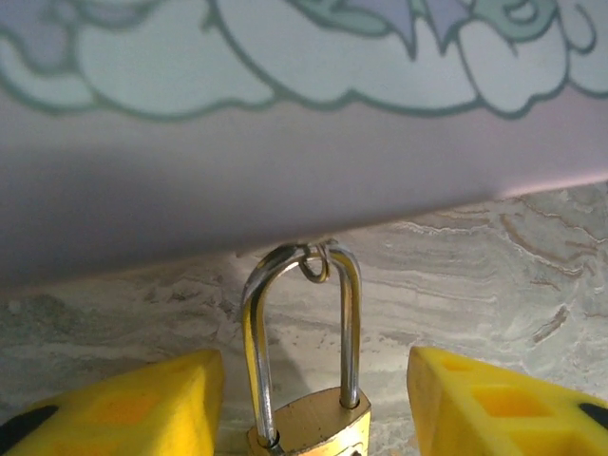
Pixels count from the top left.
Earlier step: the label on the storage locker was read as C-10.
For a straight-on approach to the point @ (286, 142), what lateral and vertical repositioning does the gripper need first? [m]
0.003 metres to the left, 0.065 metres up
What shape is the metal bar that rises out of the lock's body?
It is shaped like a tall upside-down U.
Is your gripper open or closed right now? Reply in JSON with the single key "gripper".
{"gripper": "open"}
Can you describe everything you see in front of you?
A padlock with a brass-coloured body and a shiny metal shackle is between my two yellow gripper fingers, with a small metal loop at the top of the shackle. Above it is a pale pinkish object printed with cloud-like outlines in pastel colours. Behind them is a grey-brown surface with a streaky, marbled pattern.
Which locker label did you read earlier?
C-10
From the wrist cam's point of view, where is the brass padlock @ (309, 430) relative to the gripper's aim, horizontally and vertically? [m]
0.001 metres to the left, 0.004 metres down
